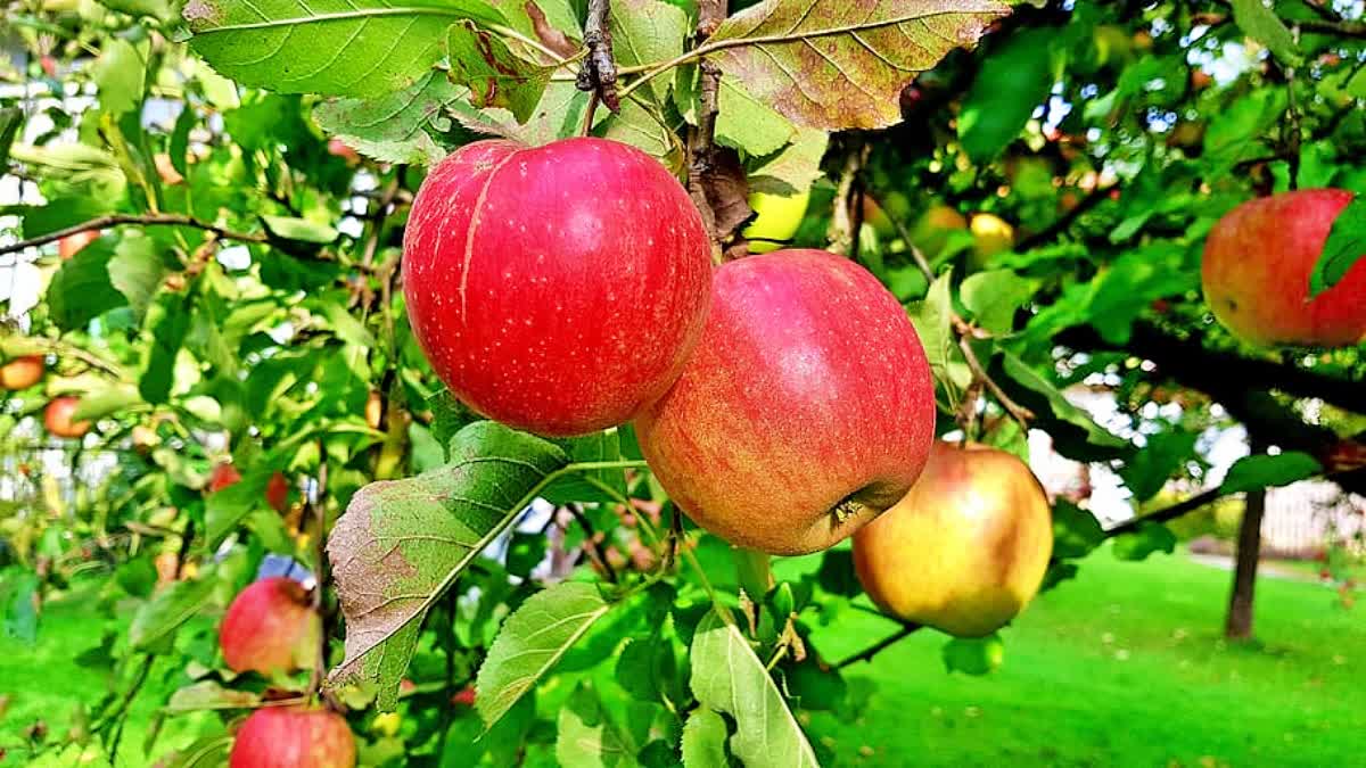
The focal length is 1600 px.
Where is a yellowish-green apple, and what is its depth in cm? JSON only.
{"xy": [959, 543], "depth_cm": 58.9}
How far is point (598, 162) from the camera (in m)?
0.37
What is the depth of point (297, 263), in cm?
67.9
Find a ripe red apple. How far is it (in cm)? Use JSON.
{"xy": [556, 280], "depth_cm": 36.5}
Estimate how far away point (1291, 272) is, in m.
0.73
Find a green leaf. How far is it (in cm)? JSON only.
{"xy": [426, 542], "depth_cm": 41.9}
